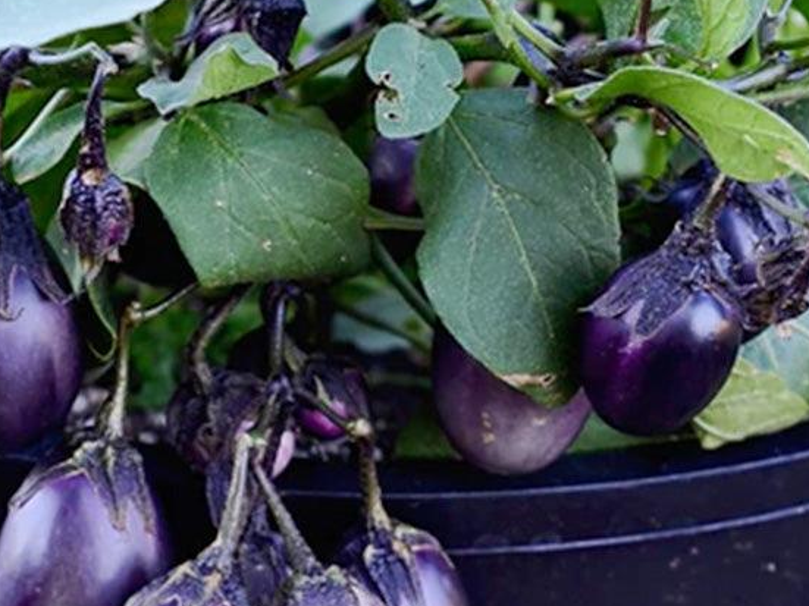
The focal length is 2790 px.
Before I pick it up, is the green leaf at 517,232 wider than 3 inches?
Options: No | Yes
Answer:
No
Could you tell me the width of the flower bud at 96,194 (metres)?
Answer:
0.014 metres
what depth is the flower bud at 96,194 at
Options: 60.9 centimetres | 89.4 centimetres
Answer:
60.9 centimetres
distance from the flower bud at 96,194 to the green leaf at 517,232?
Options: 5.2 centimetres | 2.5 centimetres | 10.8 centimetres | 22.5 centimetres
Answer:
10.8 centimetres
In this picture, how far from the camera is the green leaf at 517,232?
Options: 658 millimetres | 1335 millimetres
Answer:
658 millimetres
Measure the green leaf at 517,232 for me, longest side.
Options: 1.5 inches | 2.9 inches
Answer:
2.9 inches
